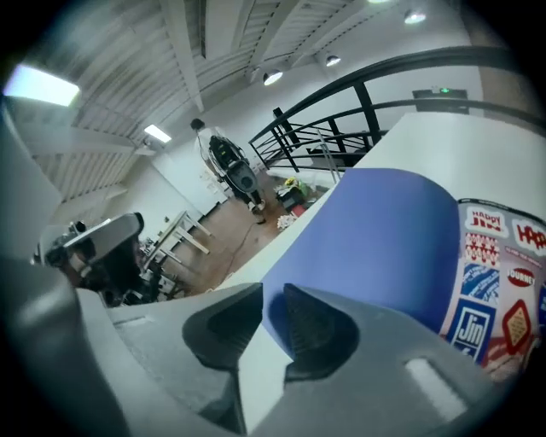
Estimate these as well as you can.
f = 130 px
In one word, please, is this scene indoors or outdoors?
Indoors
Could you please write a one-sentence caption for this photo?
A fisheye view past a gripper's dark fingertips shows a smooth blue object and a sticker-covered item on a white surface, with a person in the background.
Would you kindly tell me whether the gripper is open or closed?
Slightly open
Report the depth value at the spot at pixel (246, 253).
Roughly 1.55 m from the viewpoint.
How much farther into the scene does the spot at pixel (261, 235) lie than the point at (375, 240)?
1.52 m farther.
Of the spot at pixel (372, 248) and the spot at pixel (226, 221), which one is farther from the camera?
That's the spot at pixel (226, 221).
